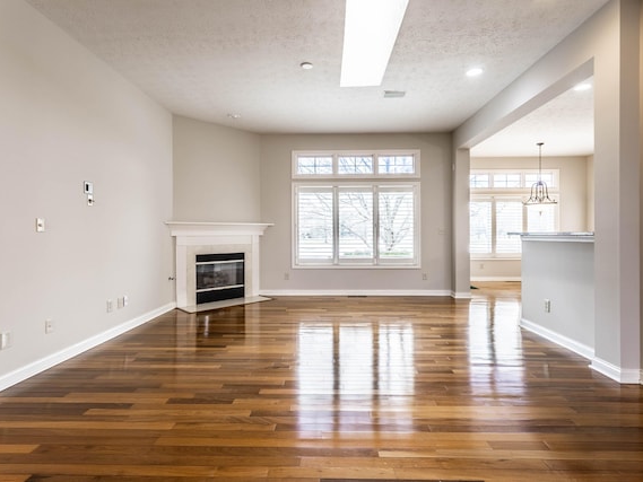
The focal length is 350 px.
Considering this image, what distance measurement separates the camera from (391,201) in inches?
250

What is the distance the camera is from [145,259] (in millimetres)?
4484

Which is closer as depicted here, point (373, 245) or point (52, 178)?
point (52, 178)

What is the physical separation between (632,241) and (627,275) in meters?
0.26

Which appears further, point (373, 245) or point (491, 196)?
point (491, 196)

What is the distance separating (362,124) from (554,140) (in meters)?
4.13

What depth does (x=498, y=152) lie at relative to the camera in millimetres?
8033

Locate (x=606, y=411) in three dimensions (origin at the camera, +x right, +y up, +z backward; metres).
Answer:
(1.76, -1.06, -2.14)

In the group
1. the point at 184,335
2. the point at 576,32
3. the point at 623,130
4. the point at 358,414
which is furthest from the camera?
the point at 184,335

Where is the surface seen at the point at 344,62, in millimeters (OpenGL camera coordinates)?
(242, 1911, -3705)

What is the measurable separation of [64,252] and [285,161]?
394cm

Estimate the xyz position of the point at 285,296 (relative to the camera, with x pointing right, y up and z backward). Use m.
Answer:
(-0.65, -0.99, -6.22)

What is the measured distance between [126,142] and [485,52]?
13.3 feet

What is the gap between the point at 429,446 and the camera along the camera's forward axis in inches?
70.7

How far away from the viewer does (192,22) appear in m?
2.98

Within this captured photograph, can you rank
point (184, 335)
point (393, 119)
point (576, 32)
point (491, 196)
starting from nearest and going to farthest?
point (576, 32) → point (184, 335) → point (393, 119) → point (491, 196)

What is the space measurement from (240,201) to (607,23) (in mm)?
5057

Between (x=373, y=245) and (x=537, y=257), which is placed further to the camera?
(x=373, y=245)

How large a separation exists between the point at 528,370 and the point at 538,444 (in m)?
1.15

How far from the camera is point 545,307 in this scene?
12.3 ft

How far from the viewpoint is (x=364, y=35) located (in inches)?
129

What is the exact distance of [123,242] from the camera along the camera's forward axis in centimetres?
402

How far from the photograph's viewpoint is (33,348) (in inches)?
109
